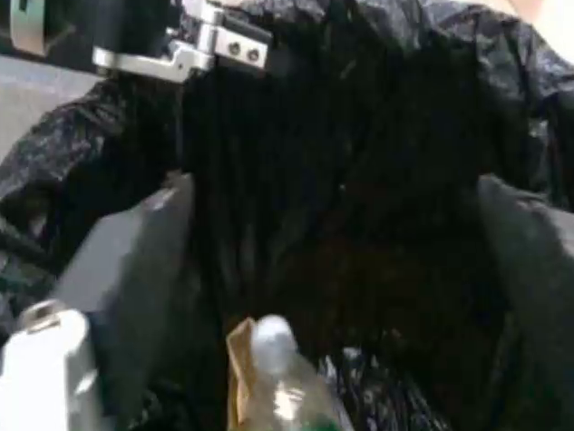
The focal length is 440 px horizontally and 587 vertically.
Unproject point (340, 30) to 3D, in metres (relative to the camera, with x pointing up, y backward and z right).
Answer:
(0.081, -0.255, 0.032)

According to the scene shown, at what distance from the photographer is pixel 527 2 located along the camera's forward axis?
57.0 cm

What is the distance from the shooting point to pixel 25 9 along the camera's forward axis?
7.91 inches

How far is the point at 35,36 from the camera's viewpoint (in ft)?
0.656

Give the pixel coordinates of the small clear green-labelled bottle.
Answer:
(293, 411)

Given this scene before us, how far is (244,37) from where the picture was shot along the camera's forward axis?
0.774ft

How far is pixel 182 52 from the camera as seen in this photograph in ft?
0.705

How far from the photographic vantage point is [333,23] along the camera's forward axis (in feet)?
0.832

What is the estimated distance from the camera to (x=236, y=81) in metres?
0.270

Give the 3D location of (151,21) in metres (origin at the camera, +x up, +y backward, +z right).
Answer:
(0.068, -0.205, -0.062)

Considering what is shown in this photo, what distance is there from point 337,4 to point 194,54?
0.086m

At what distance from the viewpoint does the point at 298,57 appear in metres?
0.267
